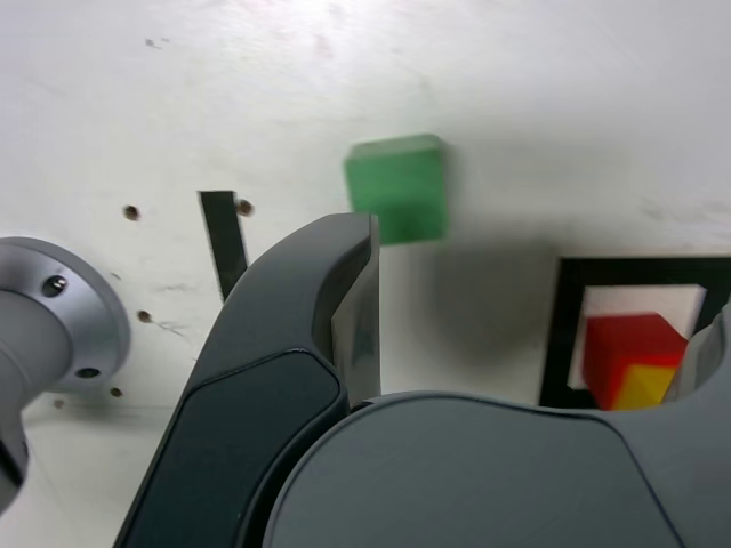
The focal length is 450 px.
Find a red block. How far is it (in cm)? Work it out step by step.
Location: (620, 341)
Opposite edges: (584, 373), (666, 321)
Span in pixels = √((666 − 584)² + (373 − 321)²) = 97 px
True span ≈ 5.2 cm
Distance = focal length × true span / span in pixels = 450 × 5.2 / 97 = 24.1 cm
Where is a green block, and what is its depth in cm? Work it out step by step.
Location: (394, 177)
Opposite edges: (349, 196), (443, 185)
Span in pixels = √((443 − 349)² + (196 − 185)²) = 95 px
True span ≈ 4.0 cm
Distance = focal length × true span / span in pixels = 450 × 4.0 / 95 = 18.9 cm
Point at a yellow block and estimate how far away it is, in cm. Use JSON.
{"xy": [645, 383], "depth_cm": 20.9}
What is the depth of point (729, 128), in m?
0.204
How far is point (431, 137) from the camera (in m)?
0.212
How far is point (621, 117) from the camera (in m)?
0.205
